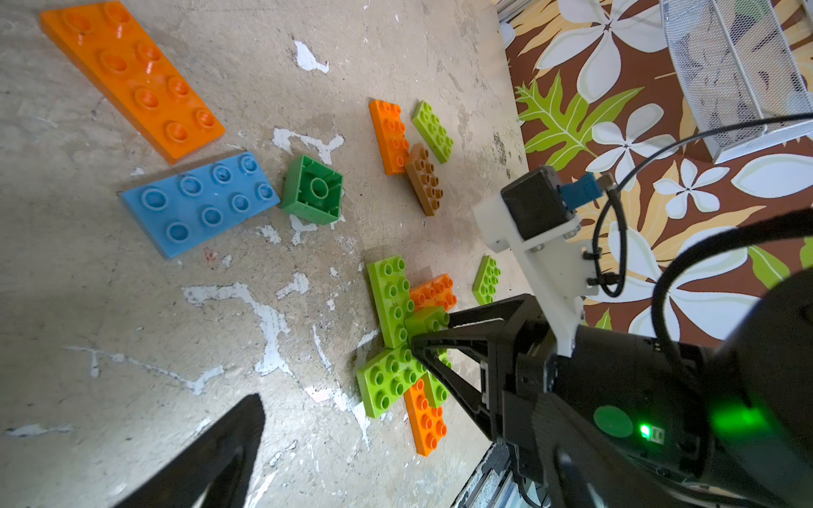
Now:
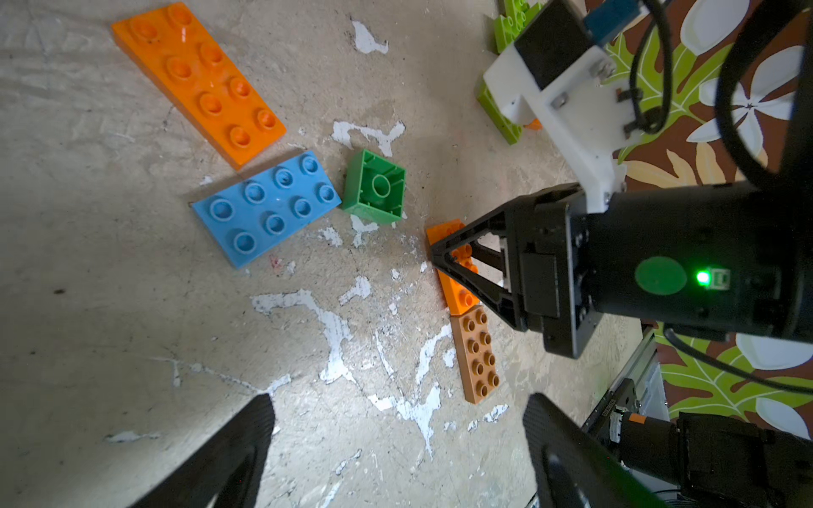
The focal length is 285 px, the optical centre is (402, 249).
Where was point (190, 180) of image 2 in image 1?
[120, 169]
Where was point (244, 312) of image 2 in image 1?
[175, 303]
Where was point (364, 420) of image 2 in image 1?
[301, 412]
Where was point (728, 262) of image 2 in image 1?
moved
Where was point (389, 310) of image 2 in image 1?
[327, 306]
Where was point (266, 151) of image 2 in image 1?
[203, 149]
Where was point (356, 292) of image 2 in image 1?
[294, 288]
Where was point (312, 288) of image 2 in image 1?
[248, 282]
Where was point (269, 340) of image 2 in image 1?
[201, 331]
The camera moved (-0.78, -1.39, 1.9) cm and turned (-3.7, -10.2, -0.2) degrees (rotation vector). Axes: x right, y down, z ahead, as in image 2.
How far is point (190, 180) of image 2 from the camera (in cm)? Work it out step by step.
In image 1: (120, 169)
Lens distortion: small
Without the rotation = (120, 169) rotated by (3.7, 10.2, 0.2) degrees = (202, 161)
Disparity in y = 161 − 180 = -19 px
Pixels from centre = 161 − 249 = -88 px
Depth = (focal length × move down − pixels from centre × move ahead) ÷ disparity = (285 × (-1.39) − (-88) × 1.9) ÷ (-19) = (-396.15 − (-167.2)) ÷ (-19) = -228.95 ÷ (-19) = 12.0 cm
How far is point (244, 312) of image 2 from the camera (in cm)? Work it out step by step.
In image 1: (175, 303)
Lens distortion: small
Without the rotation = (175, 303) rotated by (3.7, 10.2, 0.2) degrees = (250, 279)
Disparity in y = 279 − 312 = -33 px
Pixels from centre = 279 − 249 = 30 px
Depth = (focal length × move down − pixels from centre × move ahead) ÷ disparity = (285 × (-1.39) − 30 × 1.9) ÷ (-33) = (-396.15 − 57) ÷ (-33) = -453.15 ÷ (-33) = 13.7 cm
